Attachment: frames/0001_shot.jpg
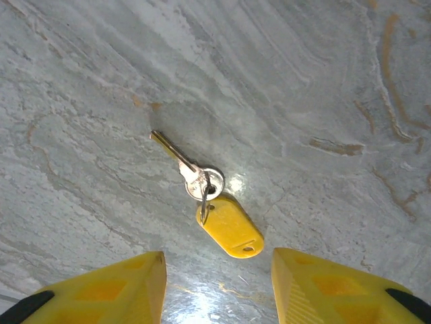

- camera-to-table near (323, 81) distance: 9.7 cm.
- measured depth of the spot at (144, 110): 10.4 cm.
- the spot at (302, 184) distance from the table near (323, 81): 4.8 cm.
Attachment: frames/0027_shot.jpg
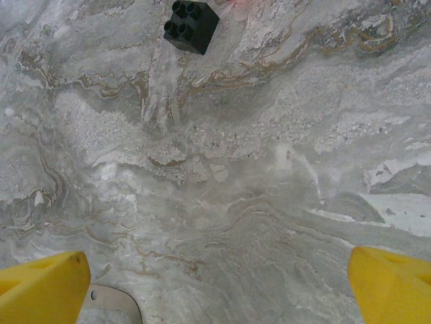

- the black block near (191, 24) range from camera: 19.7 cm.
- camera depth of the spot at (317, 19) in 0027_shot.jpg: 16.4 cm.
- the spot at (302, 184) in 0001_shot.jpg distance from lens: 12.3 cm.
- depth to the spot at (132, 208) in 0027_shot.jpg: 22.9 cm.
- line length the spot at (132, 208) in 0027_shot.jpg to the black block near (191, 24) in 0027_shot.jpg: 15.7 cm.
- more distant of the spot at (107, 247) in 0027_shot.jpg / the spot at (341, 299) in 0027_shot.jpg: The spot at (107, 247) in 0027_shot.jpg.
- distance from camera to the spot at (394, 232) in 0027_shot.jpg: 12.9 cm.
